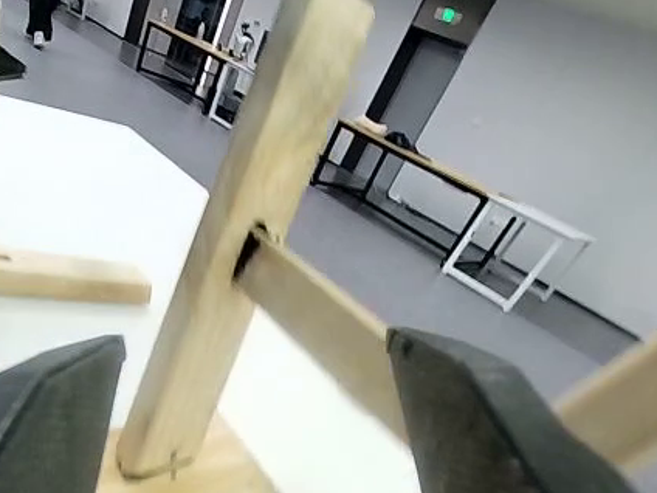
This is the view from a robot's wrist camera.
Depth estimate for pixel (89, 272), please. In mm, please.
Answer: Estimated at 319 millimeters.
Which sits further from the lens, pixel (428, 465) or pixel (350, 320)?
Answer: Pixel (350, 320) lies farther out.
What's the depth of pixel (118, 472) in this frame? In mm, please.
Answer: The camera is 205 millimeters from pixel (118, 472).
